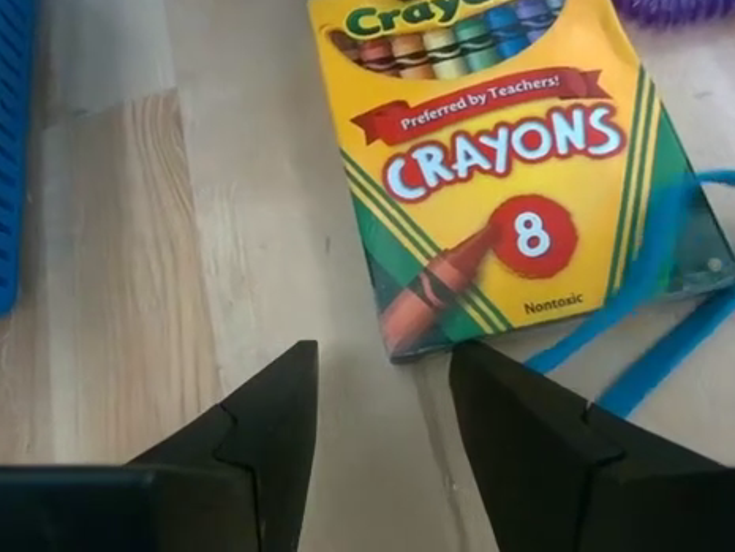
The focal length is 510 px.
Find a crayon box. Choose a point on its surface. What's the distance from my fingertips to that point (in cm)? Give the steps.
Where the fingertips would meet: pixel (392, 361), depth ~ 11.0 cm
Crayon box: pixel (508, 141), depth ~ 11.3 cm
Forward = object depth - fingertip depth = 11.3 - 11.0 = 0.3 cm
Right of the fingertips ~ 2.6 cm
Down from the fingertips ~ -4.8 cm
Total distance = sqrt(forward**2 + right**2 + down**2) = sqrt(0.3**2 + 2.6**2 + (-4.8)**2) = 5.5 cm
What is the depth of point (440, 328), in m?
0.106
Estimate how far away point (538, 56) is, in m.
0.118
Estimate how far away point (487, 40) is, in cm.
12.2
